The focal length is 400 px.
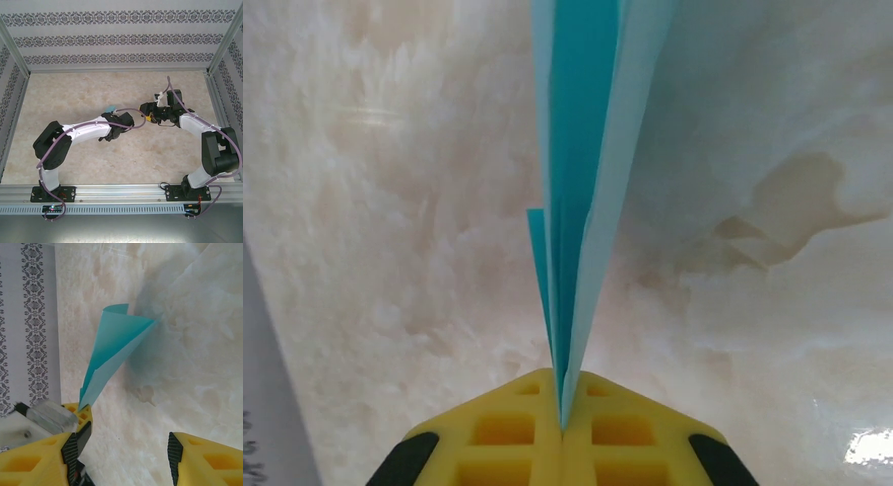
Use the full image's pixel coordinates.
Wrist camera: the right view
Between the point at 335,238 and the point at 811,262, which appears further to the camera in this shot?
the point at 335,238

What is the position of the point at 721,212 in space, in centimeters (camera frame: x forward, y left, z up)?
(13.5, -5.4, 1.1)

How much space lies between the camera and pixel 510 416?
71 mm

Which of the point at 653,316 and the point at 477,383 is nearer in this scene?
the point at 653,316

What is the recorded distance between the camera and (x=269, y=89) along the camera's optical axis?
36.3cm

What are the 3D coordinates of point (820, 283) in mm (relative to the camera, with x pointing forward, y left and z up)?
(120, -79, -11)

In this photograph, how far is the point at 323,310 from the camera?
0.359m

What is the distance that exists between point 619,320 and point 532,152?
0.276 ft

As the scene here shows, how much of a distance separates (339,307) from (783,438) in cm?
33.3

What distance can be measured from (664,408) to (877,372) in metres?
0.085

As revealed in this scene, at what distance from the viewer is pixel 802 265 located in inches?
4.82

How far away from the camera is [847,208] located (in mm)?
113

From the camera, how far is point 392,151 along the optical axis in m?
0.252

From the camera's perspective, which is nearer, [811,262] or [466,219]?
[811,262]

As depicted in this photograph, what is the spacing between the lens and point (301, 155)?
13.30 inches

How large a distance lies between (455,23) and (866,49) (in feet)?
0.575

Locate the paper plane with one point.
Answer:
[583,152]

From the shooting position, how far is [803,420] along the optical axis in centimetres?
12.8
